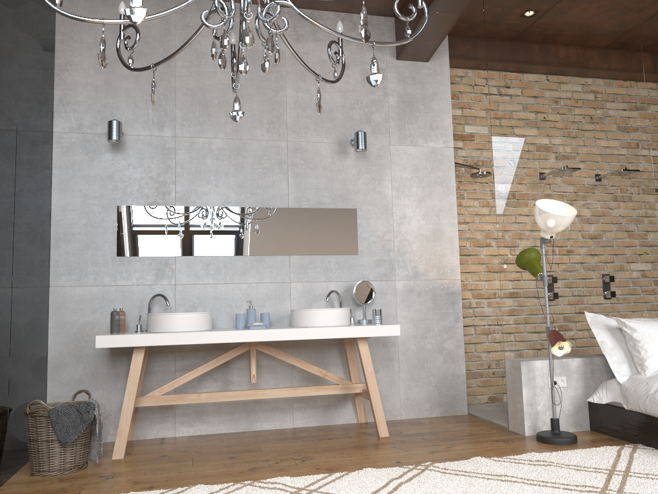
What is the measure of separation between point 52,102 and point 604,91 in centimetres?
425

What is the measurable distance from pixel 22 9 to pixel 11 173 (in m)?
1.04

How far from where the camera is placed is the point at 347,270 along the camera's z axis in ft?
15.0

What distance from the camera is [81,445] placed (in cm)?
331

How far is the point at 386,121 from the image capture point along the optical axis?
4.78m

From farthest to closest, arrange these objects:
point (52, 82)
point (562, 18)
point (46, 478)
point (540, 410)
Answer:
point (562, 18), point (52, 82), point (540, 410), point (46, 478)

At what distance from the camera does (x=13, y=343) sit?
10.7 ft

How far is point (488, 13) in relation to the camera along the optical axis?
14.4 feet

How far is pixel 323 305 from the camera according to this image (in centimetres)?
448

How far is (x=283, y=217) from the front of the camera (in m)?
4.48

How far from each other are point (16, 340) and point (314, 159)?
2.47 m

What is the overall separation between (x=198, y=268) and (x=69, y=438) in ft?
4.95

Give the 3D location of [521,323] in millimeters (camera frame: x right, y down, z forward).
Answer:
(1404, 555, 4156)

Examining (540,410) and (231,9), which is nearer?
(231,9)

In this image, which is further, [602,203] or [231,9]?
[602,203]

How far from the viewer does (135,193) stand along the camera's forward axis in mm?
4256

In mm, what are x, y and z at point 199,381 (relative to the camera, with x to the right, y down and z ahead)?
(-957, 994, 4210)

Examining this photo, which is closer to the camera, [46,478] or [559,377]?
[46,478]

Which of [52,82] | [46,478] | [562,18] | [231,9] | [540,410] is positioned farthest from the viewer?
[562,18]

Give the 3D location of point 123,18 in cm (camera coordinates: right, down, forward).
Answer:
(-94, -104, 259)

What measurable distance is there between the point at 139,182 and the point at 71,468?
6.62 ft

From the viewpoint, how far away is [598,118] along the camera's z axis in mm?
4505

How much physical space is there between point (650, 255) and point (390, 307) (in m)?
2.08
